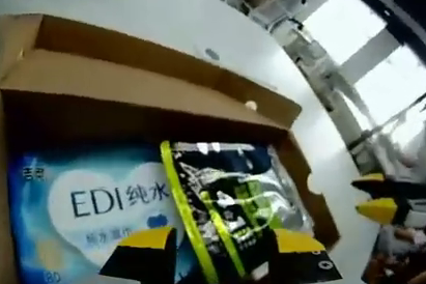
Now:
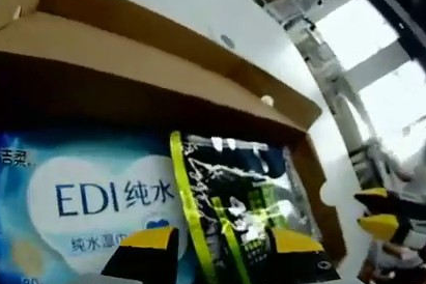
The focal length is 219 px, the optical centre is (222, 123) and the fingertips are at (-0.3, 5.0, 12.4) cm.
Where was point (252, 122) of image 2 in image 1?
[234, 127]
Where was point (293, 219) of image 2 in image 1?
[284, 210]
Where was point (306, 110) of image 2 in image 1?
[287, 109]
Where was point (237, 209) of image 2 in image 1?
[225, 202]
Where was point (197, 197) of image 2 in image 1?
[187, 193]
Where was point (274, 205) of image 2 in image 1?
[260, 197]
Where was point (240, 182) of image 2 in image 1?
[227, 180]
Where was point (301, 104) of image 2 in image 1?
[282, 104]
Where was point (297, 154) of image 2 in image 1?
[282, 151]
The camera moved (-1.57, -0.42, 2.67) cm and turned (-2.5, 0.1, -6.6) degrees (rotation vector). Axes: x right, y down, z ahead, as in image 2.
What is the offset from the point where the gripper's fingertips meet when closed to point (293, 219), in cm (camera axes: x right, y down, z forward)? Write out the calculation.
Match in image 1: (284, 210)
Lens distortion: too large to triangulate
Estimated depth ≈ 18.3 cm
Right of the camera ≈ 6.7 cm
Down from the camera ≈ 8.9 cm
Offset = (right, down, depth) − fingertips = (6.7, 8.9, 18.3) − (-0.3, 5.0, 12.4) = (7.0, 3.9, 5.9) cm
Between the fingers? no
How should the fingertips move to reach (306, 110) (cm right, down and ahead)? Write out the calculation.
Match in image 1: (287, 109)
Lens distortion: too large to triangulate
Estimated depth ≈ 25.9 cm
Right of the camera ≈ 10.5 cm
Down from the camera ≈ -1.7 cm
Offset = (right, down, depth) − fingertips = (10.5, -1.7, 25.9) − (-0.3, 5.0, 12.4) = (10.8, -6.7, 13.5) cm
Between the fingers? no
